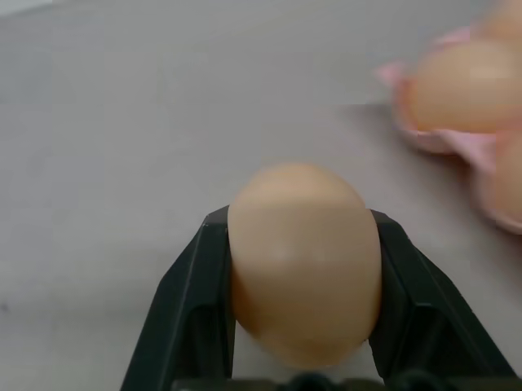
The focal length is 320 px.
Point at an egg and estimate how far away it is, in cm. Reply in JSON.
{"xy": [303, 235], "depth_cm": 6.6}
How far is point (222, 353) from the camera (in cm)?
6.3
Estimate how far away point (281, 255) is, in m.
0.065
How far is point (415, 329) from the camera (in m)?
0.061
